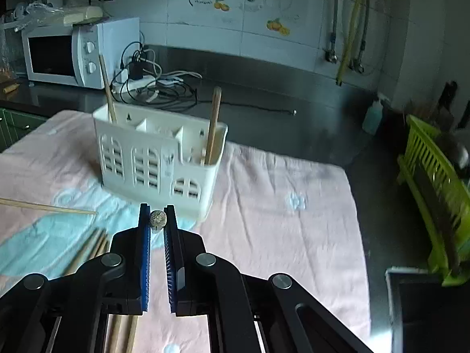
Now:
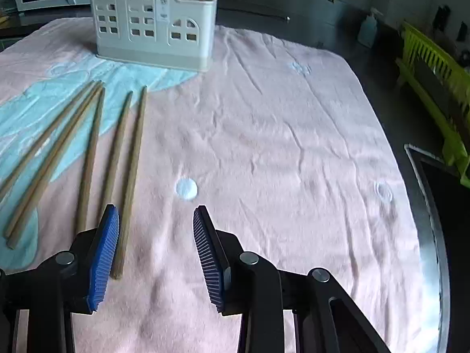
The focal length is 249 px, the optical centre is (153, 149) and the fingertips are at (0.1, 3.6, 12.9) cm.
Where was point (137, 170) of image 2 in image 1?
[134, 334]
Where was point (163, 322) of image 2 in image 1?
out of view
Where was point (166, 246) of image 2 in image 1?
out of view
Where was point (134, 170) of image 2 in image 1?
[132, 334]
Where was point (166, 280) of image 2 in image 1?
out of view
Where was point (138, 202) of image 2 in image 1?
out of view
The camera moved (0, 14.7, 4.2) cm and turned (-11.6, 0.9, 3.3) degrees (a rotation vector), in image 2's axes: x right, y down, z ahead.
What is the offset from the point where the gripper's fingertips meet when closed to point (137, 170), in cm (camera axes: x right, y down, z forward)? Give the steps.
Same point in image 1: (134, 334)
Lens distortion: too large to triangulate
Depth ≈ 22.6 cm
Right of the camera = (x - centre x) · depth / focal length = (137 - 153) · 22.6 / 249 = -1.5 cm
Down from the camera = (y - centre y) · depth / focal length = (170 - 149) · 22.6 / 249 = 1.9 cm
From the fingertips = (right, down, depth) - fingertips = (-1.5, 1.9, 22.6) - (0.1, 3.6, 12.9) = (-1.6, -1.7, 9.7) cm
Would the fingertips close on that exact spot? no
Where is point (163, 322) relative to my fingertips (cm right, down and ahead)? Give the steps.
Same point in image 1: out of view, so can't triangulate
Depth ≈ 13.4 cm
Right of the camera ≈ 0.7 cm
Down from the camera ≈ 11.2 cm
From the fingertips = (right, down, depth) - fingertips = (0.7, 11.2, 13.4) - (0.1, 3.6, 12.9) = (0.6, 7.6, 0.5) cm
Would the fingertips close on that exact spot? no
